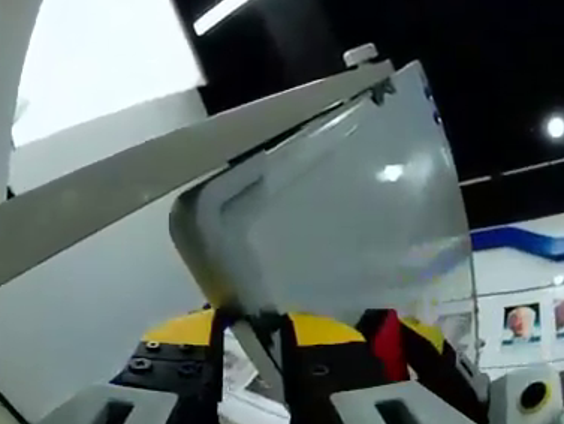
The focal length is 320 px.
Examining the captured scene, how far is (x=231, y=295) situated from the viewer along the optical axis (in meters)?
0.109

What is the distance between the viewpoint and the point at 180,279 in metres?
1.908

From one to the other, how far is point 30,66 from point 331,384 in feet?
7.019

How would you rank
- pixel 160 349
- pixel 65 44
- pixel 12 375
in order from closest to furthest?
pixel 160 349 → pixel 12 375 → pixel 65 44

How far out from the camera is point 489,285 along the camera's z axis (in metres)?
1.283

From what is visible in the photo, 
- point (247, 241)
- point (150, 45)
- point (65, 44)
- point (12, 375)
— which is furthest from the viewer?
point (150, 45)

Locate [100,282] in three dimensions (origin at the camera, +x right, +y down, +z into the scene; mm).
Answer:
(-977, 423, 1514)

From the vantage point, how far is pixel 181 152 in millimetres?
94

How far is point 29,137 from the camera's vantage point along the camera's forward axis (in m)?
1.294

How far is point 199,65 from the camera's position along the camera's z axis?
237.4cm

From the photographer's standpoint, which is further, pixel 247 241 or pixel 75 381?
pixel 75 381

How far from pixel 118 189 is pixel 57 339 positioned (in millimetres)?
1777

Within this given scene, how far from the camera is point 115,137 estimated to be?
172.3 cm

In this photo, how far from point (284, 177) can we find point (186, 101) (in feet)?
7.648

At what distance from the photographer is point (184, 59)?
2.256 metres

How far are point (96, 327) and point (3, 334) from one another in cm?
54.6

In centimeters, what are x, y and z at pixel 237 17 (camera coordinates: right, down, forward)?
(-31.4, -148.5, 207.8)

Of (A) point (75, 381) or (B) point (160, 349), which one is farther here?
(A) point (75, 381)

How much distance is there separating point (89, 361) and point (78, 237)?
6.050ft

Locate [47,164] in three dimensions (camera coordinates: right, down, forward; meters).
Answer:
(-1.271, -0.221, 1.359)

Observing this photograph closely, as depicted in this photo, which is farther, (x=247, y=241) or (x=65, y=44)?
(x=65, y=44)

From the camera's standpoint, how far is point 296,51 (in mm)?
2032

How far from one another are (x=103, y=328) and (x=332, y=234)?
5.827 ft
